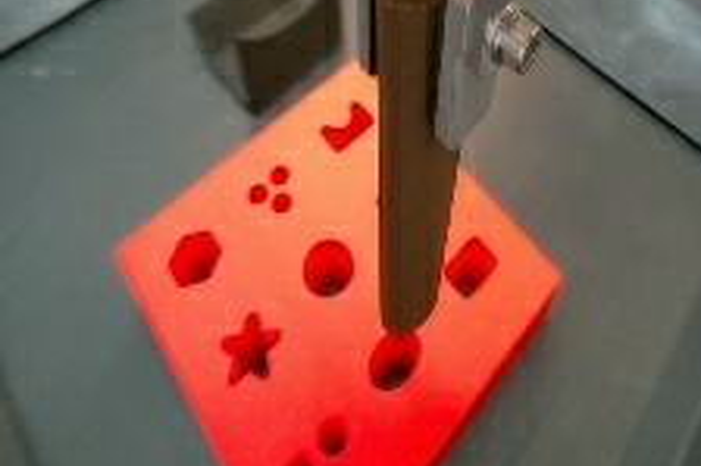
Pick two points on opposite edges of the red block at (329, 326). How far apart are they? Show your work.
Actual span ≈ 23.0 cm
Edge pixels: (195, 185), (445, 447)
Span in the image = √((445 - 195)² + (447 - 185)²) = 362 px
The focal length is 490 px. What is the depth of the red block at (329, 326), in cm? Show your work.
Distance from the camera = focal length × actual span / span in the image = 490 × 23.0 / 362 = 31.1 cm
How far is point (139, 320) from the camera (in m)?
0.374
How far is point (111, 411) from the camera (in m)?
0.342
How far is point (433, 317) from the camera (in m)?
0.329
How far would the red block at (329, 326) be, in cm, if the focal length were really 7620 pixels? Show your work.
Distance from the camera = focal length × actual span / span in the image = 7620 × 23.0 / 362 = 484.1 cm
